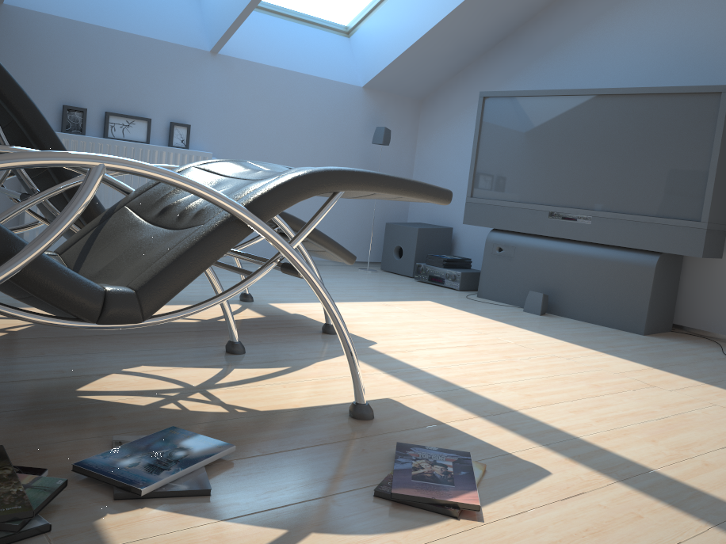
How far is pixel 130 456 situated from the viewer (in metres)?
1.53

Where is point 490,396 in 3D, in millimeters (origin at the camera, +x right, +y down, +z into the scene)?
(441, 431, 2439)

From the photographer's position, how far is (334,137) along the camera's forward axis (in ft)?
18.8

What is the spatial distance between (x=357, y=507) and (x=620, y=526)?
57 centimetres

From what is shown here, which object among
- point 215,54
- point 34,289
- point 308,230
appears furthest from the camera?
point 215,54

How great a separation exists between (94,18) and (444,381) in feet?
11.2

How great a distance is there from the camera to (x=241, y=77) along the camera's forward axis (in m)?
5.12

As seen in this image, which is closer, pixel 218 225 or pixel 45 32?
pixel 218 225

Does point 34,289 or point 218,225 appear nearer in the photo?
point 34,289

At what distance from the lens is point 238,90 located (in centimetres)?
512

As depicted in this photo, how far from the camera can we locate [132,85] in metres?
4.64

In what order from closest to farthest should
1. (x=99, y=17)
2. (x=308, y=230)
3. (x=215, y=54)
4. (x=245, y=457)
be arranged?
(x=245, y=457) → (x=308, y=230) → (x=99, y=17) → (x=215, y=54)

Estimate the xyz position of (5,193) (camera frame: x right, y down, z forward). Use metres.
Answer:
(-1.30, -0.29, 2.56)

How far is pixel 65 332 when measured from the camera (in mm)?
2659

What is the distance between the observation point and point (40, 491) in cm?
129

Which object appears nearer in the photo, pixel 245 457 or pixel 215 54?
pixel 245 457

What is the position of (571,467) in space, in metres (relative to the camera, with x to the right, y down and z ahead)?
(0.54, 0.51, 1.84)

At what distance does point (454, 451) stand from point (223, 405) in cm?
68

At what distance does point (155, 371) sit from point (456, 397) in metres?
1.00

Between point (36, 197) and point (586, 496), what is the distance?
1893 mm

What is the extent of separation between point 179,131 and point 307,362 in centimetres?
279

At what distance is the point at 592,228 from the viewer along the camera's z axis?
438 cm

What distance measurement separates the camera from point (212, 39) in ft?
16.1
